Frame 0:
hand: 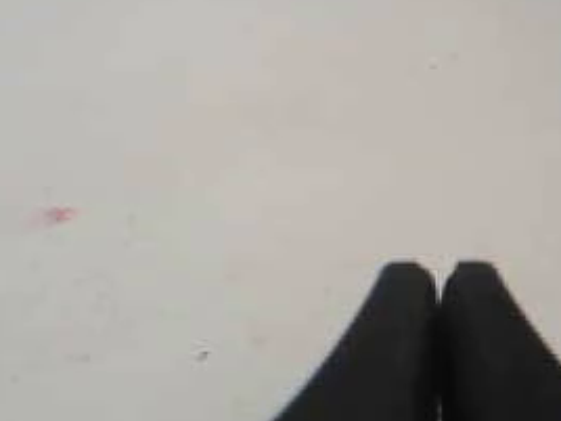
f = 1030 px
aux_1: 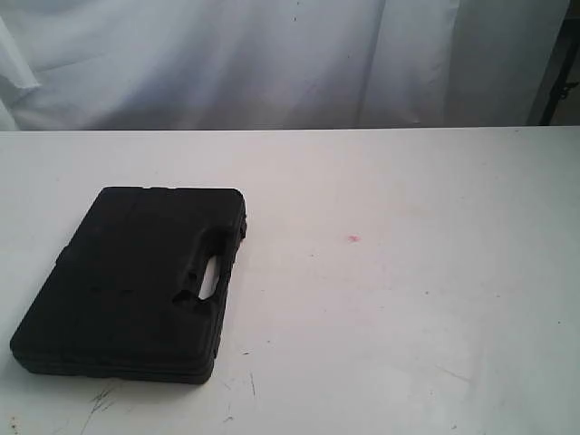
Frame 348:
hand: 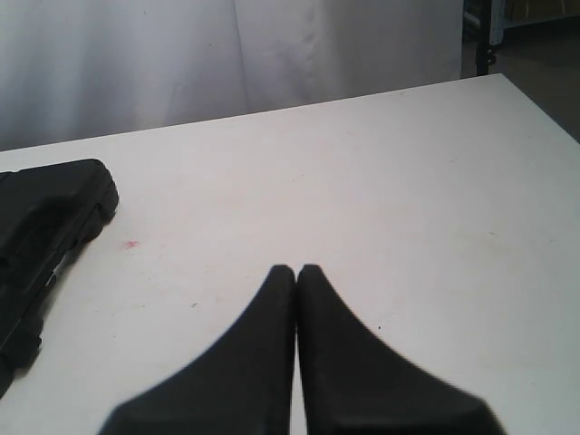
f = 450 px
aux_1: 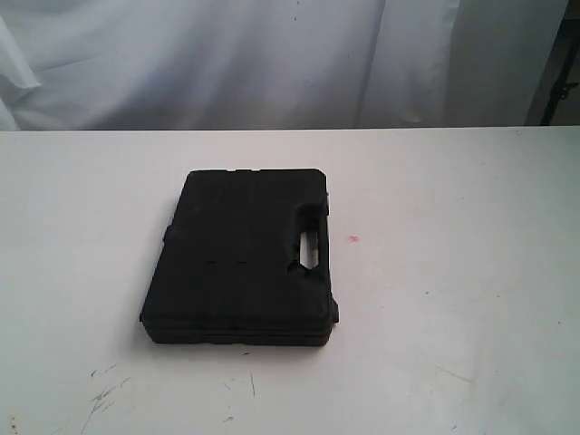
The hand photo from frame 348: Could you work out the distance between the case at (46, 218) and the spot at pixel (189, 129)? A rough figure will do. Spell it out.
Thirty centimetres

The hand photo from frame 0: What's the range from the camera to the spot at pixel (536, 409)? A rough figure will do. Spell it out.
Eight centimetres

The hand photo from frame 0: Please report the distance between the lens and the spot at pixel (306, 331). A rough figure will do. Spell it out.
Thirty-nine centimetres

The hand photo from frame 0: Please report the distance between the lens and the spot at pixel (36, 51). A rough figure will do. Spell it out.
Sixty-three centimetres

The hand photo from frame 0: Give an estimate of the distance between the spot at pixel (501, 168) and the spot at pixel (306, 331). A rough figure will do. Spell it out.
Eleven centimetres

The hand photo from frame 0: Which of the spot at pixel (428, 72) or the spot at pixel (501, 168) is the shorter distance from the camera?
The spot at pixel (501, 168)

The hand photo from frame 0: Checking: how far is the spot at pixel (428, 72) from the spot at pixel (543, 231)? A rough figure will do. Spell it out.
Fourteen centimetres

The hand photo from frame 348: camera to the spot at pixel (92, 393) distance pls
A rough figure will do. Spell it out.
Thirty-two centimetres

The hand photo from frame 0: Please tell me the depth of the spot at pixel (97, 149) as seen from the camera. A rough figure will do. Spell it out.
Fifty-three centimetres

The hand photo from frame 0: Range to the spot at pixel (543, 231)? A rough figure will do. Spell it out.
Forty centimetres

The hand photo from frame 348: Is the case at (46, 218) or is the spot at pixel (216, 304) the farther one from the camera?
The case at (46, 218)

